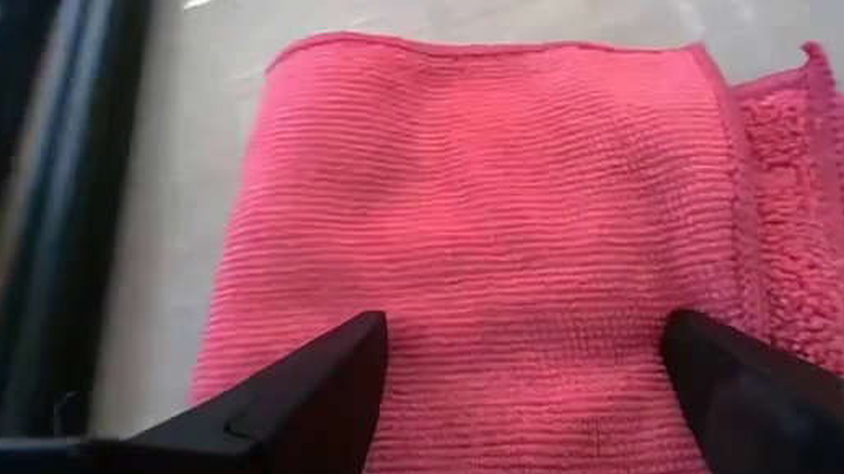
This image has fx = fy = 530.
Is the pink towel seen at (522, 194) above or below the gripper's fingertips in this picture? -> Above
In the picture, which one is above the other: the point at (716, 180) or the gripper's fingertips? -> The point at (716, 180)
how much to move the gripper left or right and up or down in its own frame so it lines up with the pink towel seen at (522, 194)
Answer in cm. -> 0.2 cm to the left / 2.5 cm up
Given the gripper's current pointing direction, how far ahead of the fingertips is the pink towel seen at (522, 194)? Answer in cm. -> About 2.1 cm
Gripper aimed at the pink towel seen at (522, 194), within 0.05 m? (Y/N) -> Y
